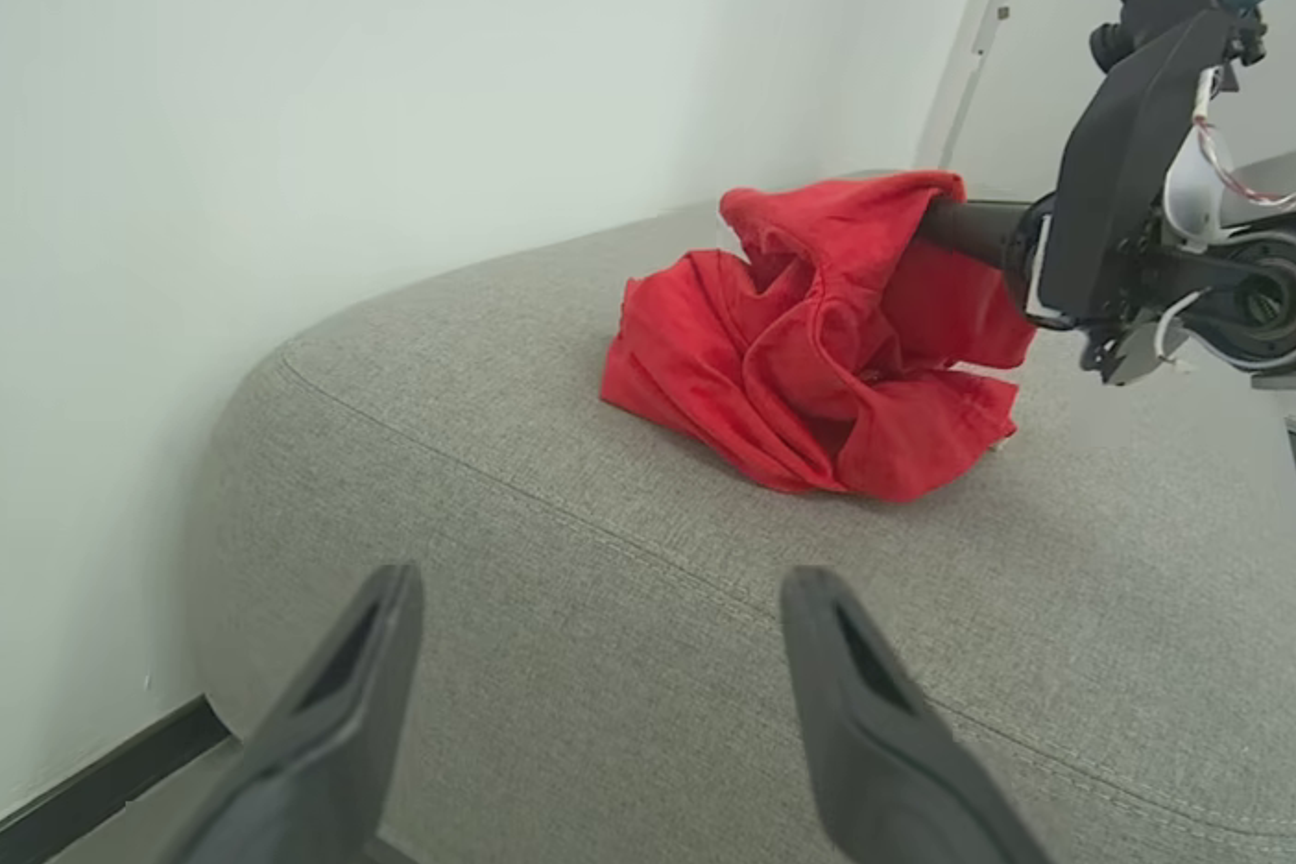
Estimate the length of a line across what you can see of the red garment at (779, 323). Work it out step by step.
Actual size: about 17.6 cm
Endpoints: (623, 310), (1028, 346)
Size in the image = sqrt((1028 - 623)^2 + (346 - 310)^2) = 407 px
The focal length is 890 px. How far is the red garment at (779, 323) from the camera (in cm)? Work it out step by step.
Depth = focal length * actual size / size in the image = 890 * 17.6 / 407 = 38.5 cm
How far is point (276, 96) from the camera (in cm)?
45.0
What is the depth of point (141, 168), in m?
0.406
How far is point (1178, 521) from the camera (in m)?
0.424
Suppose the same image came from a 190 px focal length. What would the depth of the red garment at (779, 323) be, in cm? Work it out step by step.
Depth = focal length * actual size / size in the image = 190 * 17.6 / 407 = 8.2 cm
